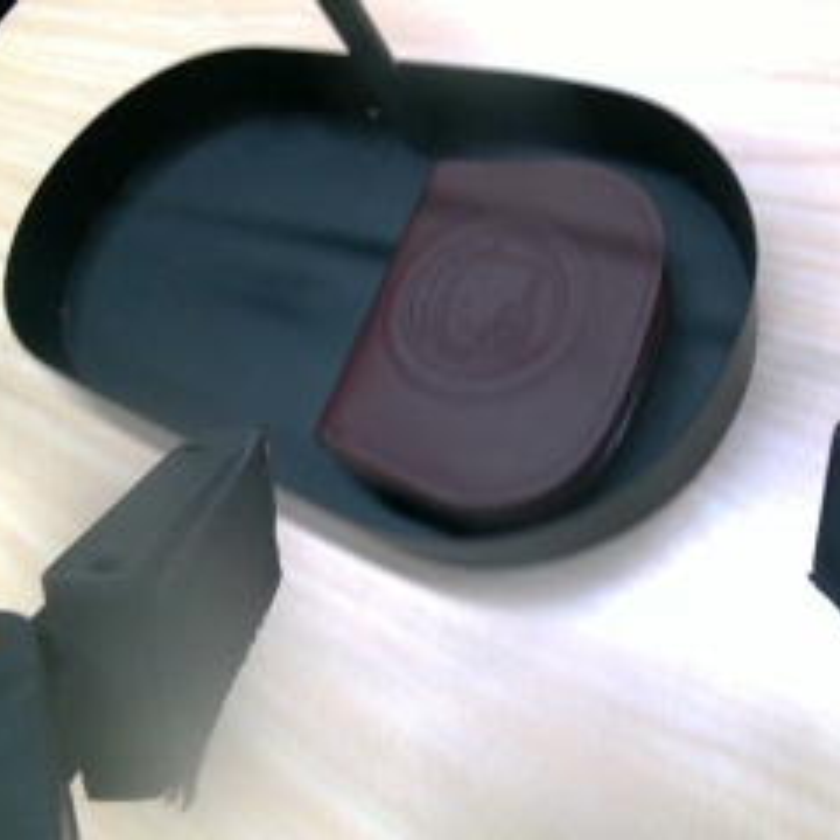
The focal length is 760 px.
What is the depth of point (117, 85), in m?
0.391
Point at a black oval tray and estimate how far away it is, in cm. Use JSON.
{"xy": [54, 225], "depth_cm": 32.4}
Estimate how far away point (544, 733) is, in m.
0.190
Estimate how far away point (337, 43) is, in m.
0.343
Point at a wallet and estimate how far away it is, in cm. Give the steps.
Location: (498, 344)
Edges: (433, 512), (589, 164)
Size in the image = √((589 - 433)² + (512 - 164)²) = 381 px
Physical size ≈ 11.0 cm
Distance from the camera = focal length × physical size / size in the image = 760 × 11.0 / 381 = 21.9 cm
